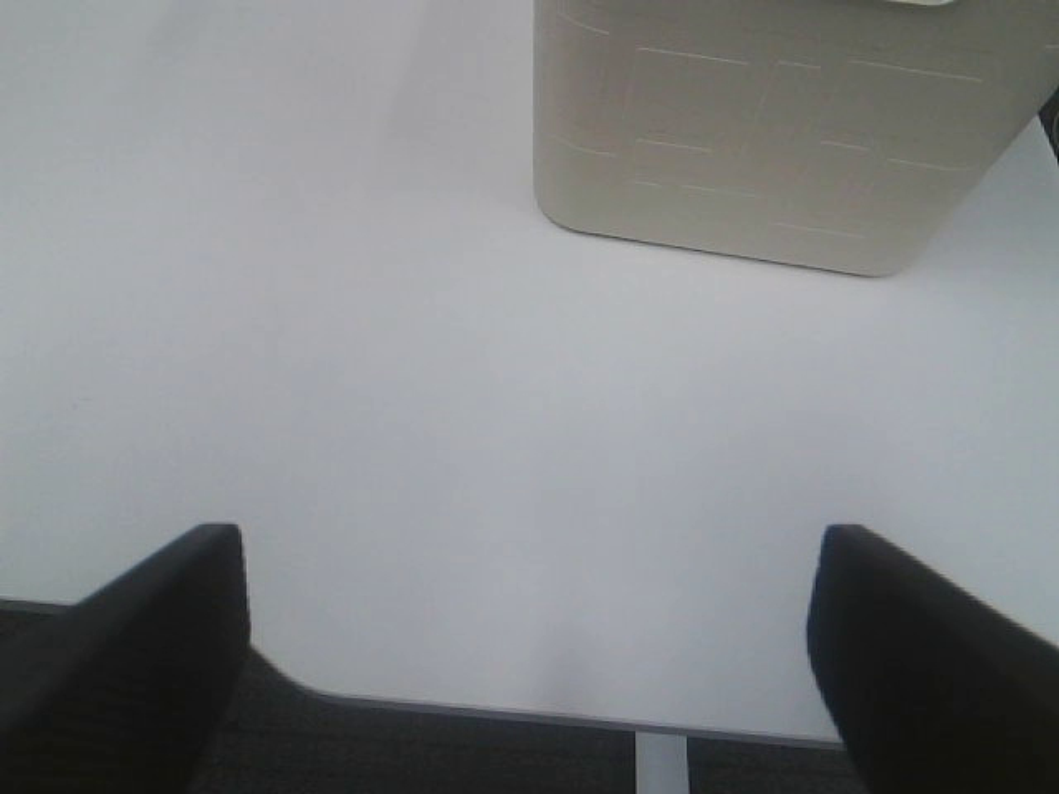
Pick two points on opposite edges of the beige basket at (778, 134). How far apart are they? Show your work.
Physical size ≈ 20.6 cm
Edges: (533, 138), (1015, 138)
Size in the image = 1015 - 533 = 482 px
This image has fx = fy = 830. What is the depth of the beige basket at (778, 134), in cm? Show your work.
Depth = focal length × physical size / size in the image = 830 × 20.6 / 482 = 35.5 cm
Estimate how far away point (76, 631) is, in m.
0.085
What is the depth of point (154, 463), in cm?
37.8
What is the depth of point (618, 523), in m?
0.377
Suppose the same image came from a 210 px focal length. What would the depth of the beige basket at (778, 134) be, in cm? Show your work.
Depth = focal length × physical size / size in the image = 210 × 20.6 / 482 = 9.0 cm
